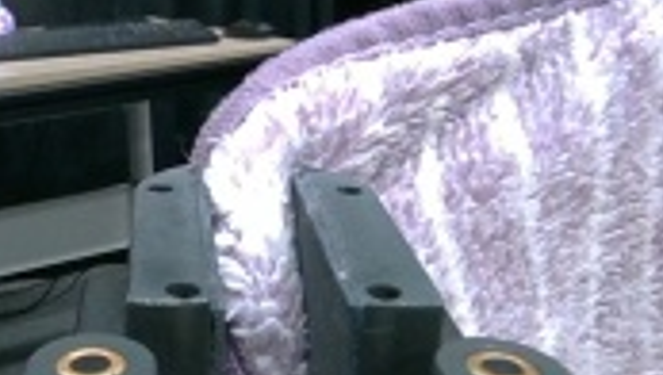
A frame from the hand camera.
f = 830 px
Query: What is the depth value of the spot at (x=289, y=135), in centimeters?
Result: 10.7
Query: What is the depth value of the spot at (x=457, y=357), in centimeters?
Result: 7.2
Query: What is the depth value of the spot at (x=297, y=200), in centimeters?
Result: 9.8
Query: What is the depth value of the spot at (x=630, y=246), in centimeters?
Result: 14.6
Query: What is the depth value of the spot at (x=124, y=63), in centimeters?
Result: 130.3
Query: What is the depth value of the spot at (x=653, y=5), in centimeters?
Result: 14.1
